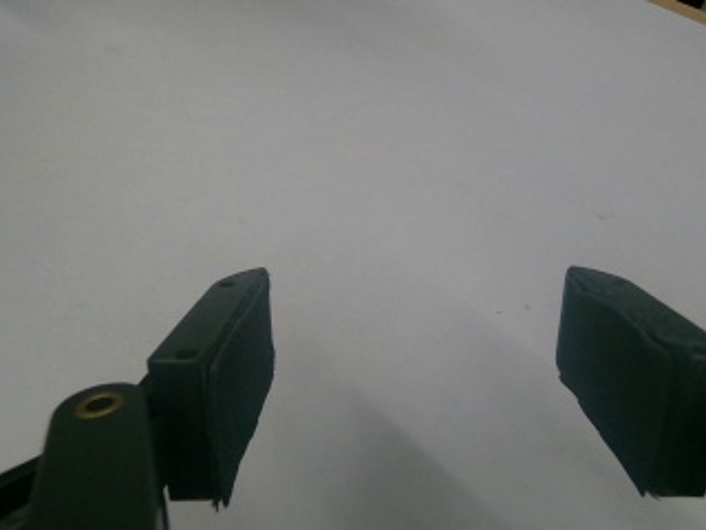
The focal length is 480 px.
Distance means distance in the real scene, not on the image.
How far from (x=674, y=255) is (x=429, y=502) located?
0.468ft

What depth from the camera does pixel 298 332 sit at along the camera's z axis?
154 millimetres

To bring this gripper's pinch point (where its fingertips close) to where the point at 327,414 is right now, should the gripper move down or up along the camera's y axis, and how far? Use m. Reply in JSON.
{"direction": "down", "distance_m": 0.036}

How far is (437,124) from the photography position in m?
0.229

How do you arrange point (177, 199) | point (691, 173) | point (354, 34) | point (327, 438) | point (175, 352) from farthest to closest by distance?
point (354, 34) → point (691, 173) → point (177, 199) → point (327, 438) → point (175, 352)

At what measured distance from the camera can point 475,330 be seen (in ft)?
0.523

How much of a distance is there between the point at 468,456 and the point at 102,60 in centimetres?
24.2

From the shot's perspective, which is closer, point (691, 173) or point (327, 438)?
point (327, 438)

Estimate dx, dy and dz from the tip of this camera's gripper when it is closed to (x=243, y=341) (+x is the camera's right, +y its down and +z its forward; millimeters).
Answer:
(-32, 6, -31)

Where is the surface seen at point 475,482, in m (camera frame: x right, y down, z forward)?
(0.034, 0.059, 0.129)

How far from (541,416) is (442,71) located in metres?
0.192

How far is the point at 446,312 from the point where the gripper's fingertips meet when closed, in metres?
0.055

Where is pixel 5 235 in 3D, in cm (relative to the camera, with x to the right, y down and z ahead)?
(-11.9, -1.0, 16.9)

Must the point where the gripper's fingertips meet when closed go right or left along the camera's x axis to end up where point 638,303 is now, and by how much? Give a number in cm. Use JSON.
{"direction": "right", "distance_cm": 3.4}

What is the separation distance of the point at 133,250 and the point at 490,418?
0.429ft

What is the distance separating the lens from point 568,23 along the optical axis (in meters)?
0.313

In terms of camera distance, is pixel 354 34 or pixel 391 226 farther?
pixel 354 34

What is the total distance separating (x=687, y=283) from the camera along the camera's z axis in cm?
17.9

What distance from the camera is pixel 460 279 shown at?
0.172m

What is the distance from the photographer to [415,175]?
0.671ft

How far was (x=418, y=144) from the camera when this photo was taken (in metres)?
0.218

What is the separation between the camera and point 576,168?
8.55 inches

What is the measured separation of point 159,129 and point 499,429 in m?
0.180

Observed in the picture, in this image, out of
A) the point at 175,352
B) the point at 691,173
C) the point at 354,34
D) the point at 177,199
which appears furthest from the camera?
the point at 354,34

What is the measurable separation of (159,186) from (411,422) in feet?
0.424

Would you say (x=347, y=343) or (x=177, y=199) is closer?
(x=347, y=343)

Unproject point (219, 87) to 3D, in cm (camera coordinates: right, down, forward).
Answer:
(-6.4, -8.5, 23.3)
